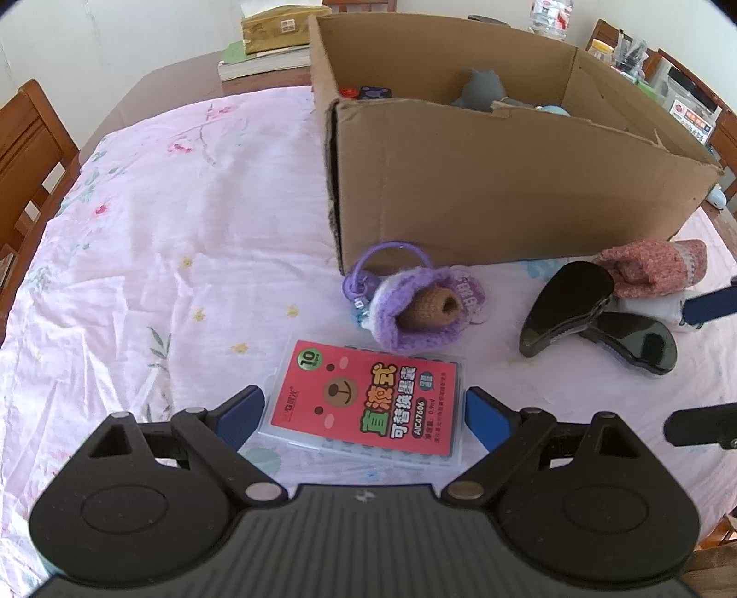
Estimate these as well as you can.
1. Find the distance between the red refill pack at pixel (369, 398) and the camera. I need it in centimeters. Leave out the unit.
14
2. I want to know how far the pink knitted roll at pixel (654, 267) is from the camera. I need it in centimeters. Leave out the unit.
14
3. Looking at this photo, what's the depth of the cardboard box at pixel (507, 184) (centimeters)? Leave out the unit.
14
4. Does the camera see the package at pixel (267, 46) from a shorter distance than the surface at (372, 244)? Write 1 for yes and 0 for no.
0
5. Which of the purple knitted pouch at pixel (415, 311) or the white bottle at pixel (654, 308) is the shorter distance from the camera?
purple knitted pouch
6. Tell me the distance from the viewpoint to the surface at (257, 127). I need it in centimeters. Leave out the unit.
28
